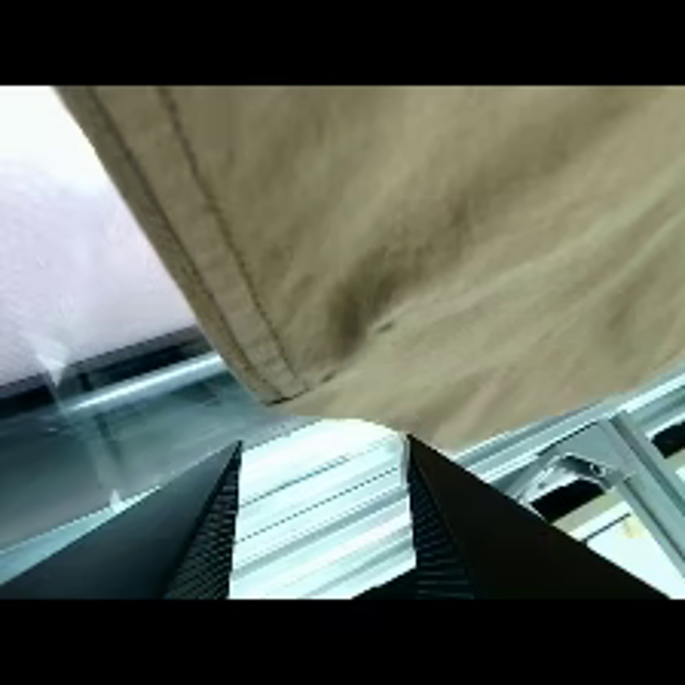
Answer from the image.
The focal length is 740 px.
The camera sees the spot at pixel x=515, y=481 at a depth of 385 millimeters.
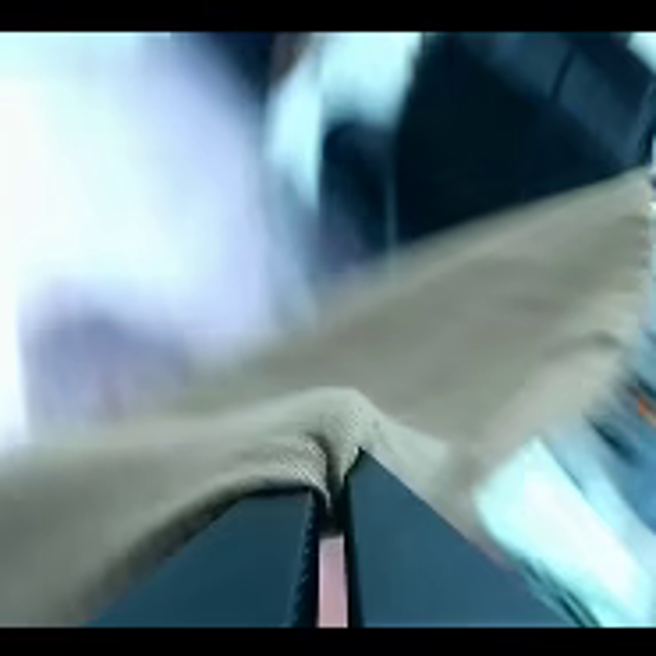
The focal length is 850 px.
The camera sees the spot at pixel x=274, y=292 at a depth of 1065 millimeters.
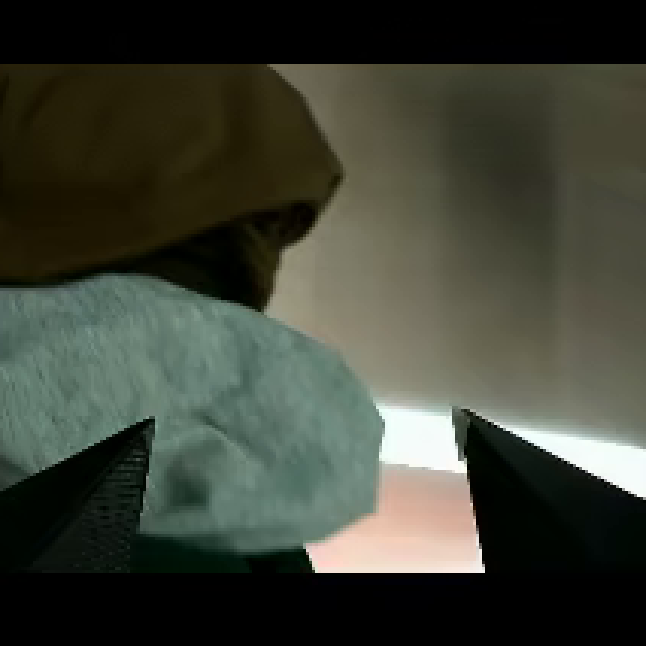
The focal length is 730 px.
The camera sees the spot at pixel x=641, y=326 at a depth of 478 millimeters.
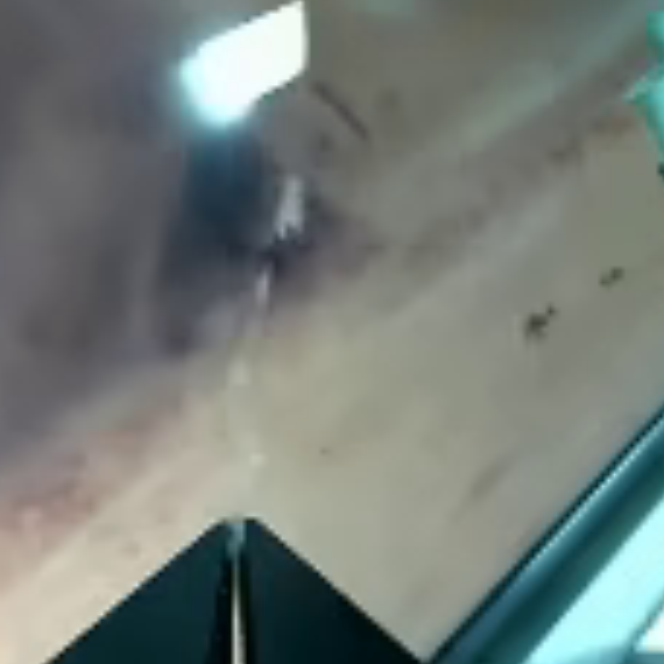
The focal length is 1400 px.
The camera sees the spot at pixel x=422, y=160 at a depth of 756 millimeters.
